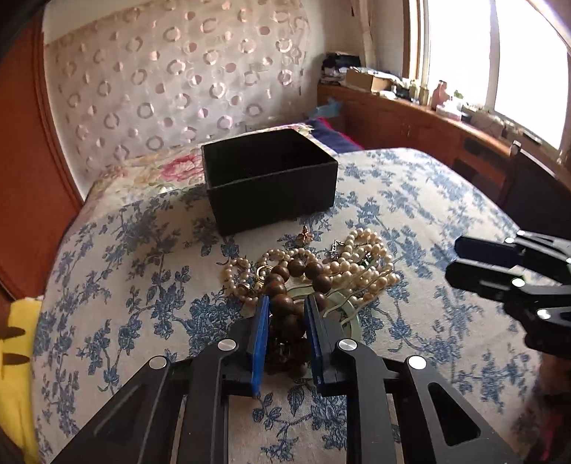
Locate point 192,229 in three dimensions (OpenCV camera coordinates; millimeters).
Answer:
(-101, -4, 234)

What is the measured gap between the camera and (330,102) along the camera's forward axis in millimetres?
1820

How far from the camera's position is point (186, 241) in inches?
8.69

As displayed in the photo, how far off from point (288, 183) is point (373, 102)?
1.637 m

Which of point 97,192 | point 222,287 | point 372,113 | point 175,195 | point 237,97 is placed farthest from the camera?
point 237,97

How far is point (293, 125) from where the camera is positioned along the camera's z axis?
137.0 cm

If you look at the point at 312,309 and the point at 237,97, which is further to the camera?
the point at 237,97

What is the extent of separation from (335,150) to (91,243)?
1.094 metres

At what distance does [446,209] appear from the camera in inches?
9.81

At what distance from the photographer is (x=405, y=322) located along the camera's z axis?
14.6 cm

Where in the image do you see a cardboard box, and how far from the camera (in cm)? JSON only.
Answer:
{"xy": [365, 80], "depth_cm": 138.6}

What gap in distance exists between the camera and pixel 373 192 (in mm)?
276

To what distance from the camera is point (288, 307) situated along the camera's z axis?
0.371 feet

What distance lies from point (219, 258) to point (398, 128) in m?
1.553

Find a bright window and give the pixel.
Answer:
(510, 63)

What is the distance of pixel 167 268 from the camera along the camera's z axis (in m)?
0.193

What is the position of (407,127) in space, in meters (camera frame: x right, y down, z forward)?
(0.790, -0.698, 1.230)

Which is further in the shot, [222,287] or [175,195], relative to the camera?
[175,195]

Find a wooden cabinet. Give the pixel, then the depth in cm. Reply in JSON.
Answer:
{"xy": [417, 126], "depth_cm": 115.0}

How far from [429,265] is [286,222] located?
0.150 m
